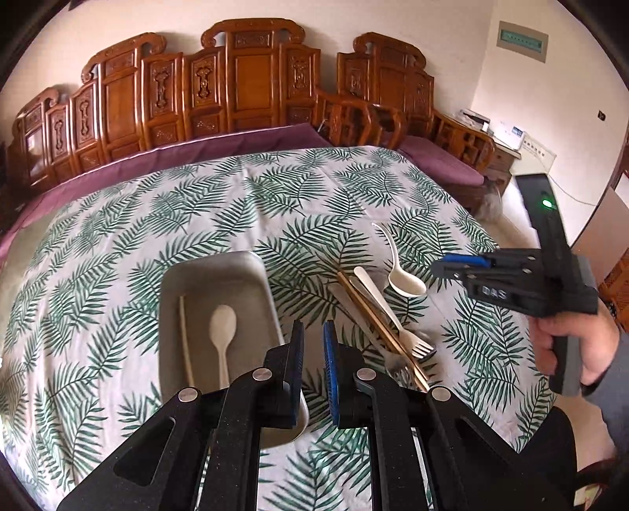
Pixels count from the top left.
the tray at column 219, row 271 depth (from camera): 0.280 m
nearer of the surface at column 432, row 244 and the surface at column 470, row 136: The surface at column 432, row 244
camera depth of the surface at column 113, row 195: 0.428 m
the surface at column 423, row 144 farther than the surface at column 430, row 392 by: 1.079 m
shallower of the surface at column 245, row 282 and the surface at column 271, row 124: The surface at column 245, row 282
